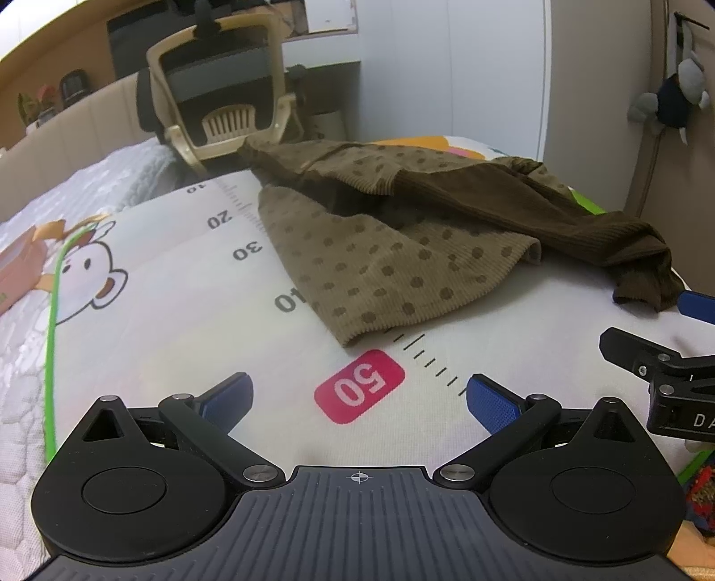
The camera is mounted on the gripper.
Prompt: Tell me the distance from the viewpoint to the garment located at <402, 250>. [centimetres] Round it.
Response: Approximately 26 cm.

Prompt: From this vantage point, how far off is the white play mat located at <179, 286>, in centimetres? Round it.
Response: Approximately 31 cm.

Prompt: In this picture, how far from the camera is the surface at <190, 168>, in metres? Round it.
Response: Approximately 1.02 m.

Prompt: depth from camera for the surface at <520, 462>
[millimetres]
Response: Approximately 60 mm.

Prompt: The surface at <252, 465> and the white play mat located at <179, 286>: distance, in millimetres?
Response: Approximately 297 mm.

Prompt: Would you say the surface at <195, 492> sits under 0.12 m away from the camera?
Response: Yes.

